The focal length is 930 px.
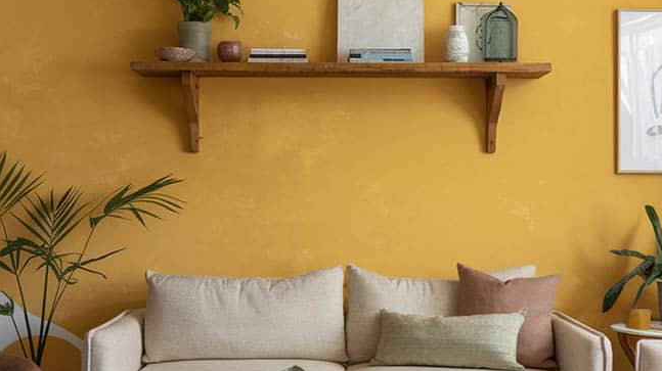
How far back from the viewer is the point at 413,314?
3835 mm

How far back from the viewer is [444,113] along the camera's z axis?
4.20 meters

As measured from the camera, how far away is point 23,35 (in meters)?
4.20

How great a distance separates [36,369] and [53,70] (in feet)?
5.32

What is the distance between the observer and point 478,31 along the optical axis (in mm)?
4150

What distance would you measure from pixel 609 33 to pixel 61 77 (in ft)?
8.10

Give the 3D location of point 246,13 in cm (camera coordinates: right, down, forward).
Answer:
(-38, -77, 421)

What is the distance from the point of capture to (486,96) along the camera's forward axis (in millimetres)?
4157

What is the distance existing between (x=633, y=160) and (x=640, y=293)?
2.21ft

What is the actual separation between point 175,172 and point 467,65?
1.38 meters

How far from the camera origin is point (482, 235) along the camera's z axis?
4.19 meters

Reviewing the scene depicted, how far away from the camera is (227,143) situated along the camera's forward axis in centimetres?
420

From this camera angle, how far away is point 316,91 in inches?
165

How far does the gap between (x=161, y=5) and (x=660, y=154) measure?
2347 mm

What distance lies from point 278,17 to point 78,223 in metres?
1.29

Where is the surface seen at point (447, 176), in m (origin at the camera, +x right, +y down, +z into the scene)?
(0.53, -0.04, 4.19)

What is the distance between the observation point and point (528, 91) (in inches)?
165

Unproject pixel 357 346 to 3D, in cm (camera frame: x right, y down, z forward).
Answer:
(11, 68, 388)
